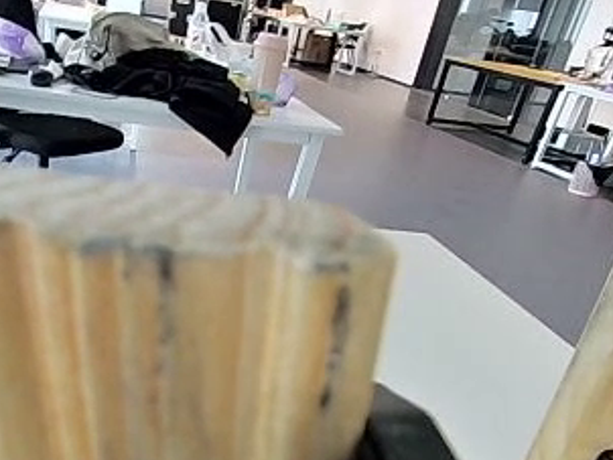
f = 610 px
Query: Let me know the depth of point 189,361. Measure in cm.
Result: The depth is 6 cm.
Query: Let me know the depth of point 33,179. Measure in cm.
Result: The depth is 7 cm.
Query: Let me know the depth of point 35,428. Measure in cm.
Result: The depth is 6 cm.
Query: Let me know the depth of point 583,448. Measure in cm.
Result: The depth is 22 cm.
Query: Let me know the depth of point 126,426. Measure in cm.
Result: The depth is 6 cm.
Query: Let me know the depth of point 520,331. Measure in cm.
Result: The depth is 68 cm.
